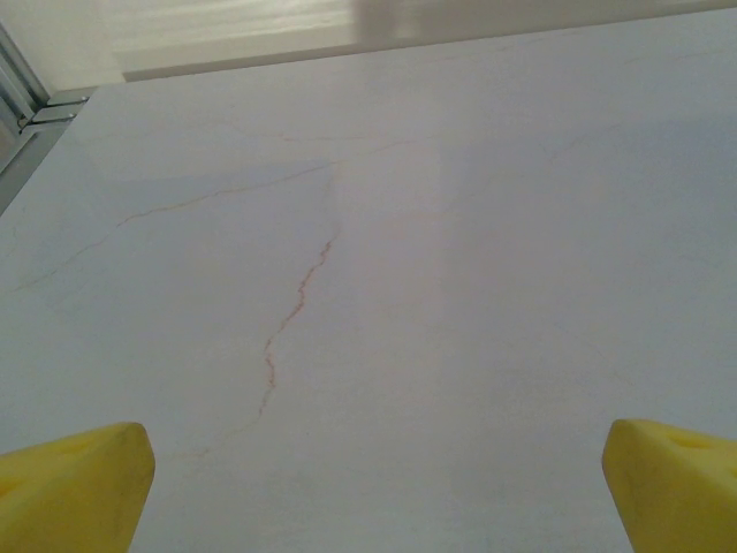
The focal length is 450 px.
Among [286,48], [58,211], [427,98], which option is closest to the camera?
[58,211]

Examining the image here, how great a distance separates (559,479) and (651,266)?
4.32 inches

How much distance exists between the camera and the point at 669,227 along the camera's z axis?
216 millimetres

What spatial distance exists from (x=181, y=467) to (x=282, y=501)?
0.041 m

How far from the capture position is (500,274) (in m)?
0.207

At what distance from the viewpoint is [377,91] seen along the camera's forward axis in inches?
13.18

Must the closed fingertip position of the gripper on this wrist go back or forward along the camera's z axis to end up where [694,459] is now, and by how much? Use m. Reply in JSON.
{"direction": "back", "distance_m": 0.022}

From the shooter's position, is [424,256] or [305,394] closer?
[305,394]

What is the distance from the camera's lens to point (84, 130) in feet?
1.122

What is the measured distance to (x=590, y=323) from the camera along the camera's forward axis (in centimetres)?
18.6

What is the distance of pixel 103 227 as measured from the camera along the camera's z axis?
26.1 cm

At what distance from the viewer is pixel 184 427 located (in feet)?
0.569

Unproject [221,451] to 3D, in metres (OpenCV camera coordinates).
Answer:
(-0.054, 0.064, 0.166)

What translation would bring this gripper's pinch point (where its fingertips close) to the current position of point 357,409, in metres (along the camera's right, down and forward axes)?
(-0.006, 0.016, 0.078)

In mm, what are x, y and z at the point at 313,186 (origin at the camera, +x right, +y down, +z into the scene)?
(-33, -53, 266)

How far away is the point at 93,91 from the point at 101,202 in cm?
20.7

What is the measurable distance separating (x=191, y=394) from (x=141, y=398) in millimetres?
22

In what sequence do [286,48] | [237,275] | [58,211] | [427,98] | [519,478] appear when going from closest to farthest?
1. [519,478]
2. [237,275]
3. [58,211]
4. [427,98]
5. [286,48]

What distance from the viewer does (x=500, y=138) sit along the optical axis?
27.9 centimetres

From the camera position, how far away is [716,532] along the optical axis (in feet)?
0.213

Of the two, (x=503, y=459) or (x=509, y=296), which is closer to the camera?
(x=503, y=459)

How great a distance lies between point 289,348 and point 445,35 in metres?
0.346

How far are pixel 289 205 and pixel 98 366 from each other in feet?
0.406

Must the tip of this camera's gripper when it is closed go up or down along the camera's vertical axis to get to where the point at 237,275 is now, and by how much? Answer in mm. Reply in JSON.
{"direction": "up", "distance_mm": 35}

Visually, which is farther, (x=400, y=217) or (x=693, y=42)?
(x=693, y=42)

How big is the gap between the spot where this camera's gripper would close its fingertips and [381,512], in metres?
0.068

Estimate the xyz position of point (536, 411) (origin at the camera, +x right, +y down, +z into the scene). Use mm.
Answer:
(61, 49, 164)
